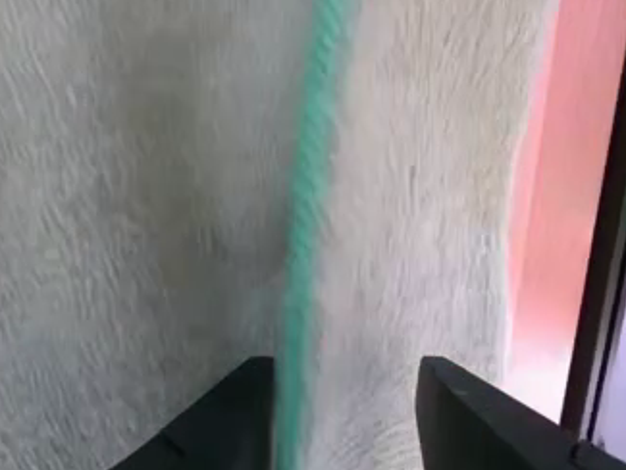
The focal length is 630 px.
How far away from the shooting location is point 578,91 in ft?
0.63

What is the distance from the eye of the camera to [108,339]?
102 mm

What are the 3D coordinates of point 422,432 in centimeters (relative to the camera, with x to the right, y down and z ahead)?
(1.7, 3.1, 9.7)

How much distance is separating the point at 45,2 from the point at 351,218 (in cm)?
7.2

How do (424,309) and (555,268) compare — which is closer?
(424,309)

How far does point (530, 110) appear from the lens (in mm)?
176

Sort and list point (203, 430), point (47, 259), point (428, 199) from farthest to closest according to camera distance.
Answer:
point (428, 199), point (47, 259), point (203, 430)

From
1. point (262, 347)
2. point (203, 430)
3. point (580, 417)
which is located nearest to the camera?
point (203, 430)

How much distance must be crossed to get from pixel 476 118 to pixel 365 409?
0.253ft

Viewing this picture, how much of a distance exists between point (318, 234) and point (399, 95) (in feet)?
0.12

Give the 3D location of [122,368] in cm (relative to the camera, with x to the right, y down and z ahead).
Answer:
(-3.3, 2.3, 10.5)

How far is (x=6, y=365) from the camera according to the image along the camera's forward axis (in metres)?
0.09

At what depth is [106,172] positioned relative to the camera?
9.7cm

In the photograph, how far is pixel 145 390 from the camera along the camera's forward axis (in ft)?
0.35

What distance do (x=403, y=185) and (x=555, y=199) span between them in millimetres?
75

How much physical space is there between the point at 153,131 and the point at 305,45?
0.118 ft

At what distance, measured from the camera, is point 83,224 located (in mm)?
96

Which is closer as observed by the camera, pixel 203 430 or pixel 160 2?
pixel 203 430

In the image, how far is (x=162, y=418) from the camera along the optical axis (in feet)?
0.37

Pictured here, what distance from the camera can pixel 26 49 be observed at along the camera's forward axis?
0.282ft

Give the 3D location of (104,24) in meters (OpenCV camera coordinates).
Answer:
(-0.031, -0.031, 0.093)

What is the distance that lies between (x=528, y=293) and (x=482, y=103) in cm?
6.7

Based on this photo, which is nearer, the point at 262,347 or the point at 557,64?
the point at 262,347
